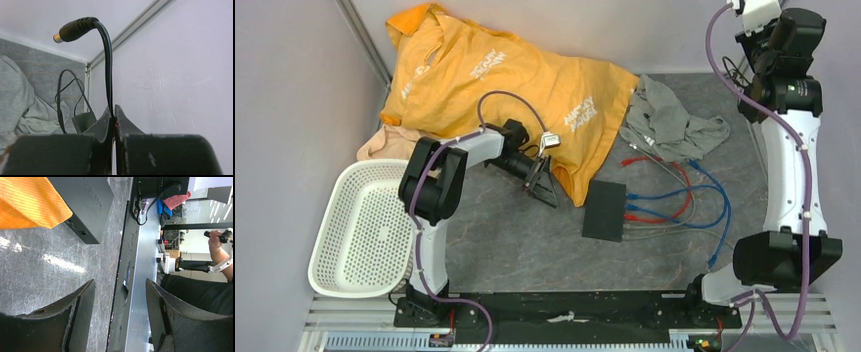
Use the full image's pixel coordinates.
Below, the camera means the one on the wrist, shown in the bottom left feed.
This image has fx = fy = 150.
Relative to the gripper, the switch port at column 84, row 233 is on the left.
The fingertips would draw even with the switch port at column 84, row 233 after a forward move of 8.5 centimeters.
